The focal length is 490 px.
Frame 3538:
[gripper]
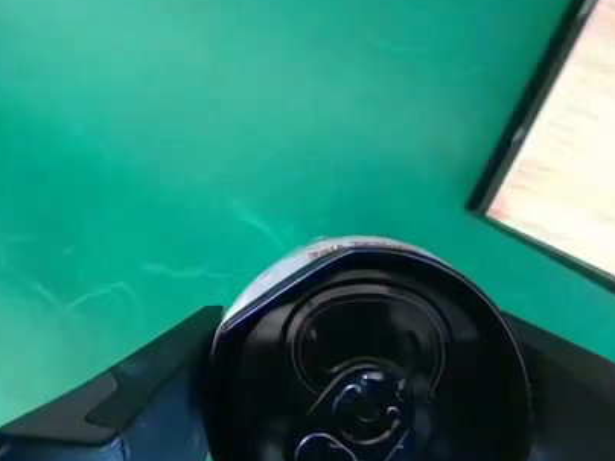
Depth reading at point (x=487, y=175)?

That's 0.239 m.

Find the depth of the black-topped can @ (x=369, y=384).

The depth is 0.083 m.

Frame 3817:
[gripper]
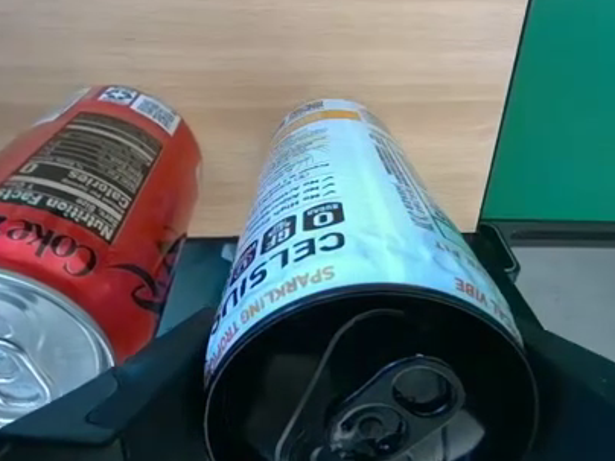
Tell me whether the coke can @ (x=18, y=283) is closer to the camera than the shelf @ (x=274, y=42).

Yes

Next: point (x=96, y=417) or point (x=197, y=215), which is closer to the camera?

That's point (x=96, y=417).

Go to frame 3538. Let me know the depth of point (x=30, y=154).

I'd say 0.282 m.

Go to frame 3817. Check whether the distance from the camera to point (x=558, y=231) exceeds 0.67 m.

No

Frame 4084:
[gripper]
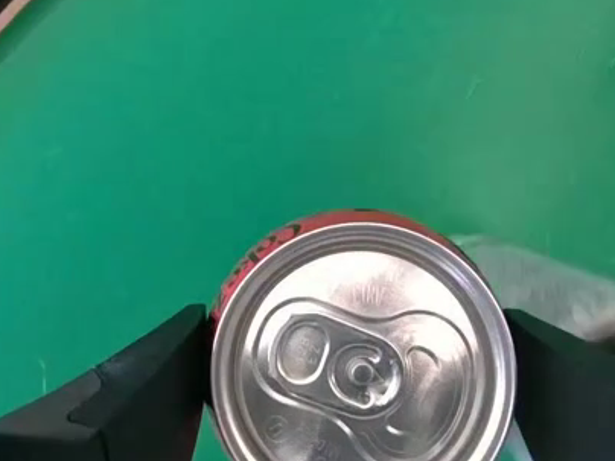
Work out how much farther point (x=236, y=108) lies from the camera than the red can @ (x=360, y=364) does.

Close to 0.174 m.

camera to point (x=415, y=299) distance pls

I'd estimate 0.087 m.

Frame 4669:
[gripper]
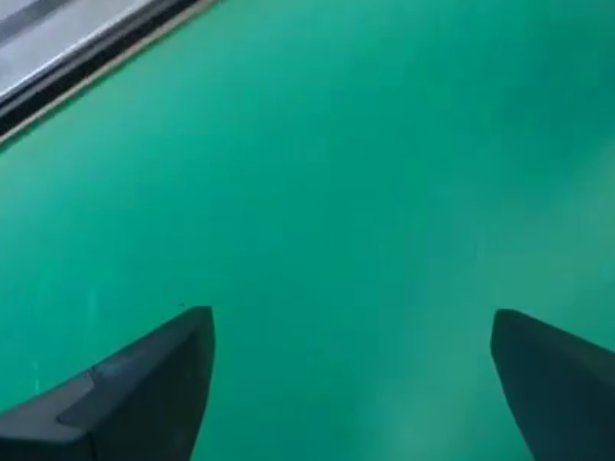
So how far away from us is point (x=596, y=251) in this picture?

Around 0.405 m.

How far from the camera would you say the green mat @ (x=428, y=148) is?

The camera is 0.447 m from the green mat @ (x=428, y=148).

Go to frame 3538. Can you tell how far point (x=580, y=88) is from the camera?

That's 0.185 m.

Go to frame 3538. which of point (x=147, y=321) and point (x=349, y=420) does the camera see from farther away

Point (x=147, y=321) lies farther out.

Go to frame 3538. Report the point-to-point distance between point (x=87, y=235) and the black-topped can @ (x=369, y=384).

Looks like 0.242 m.

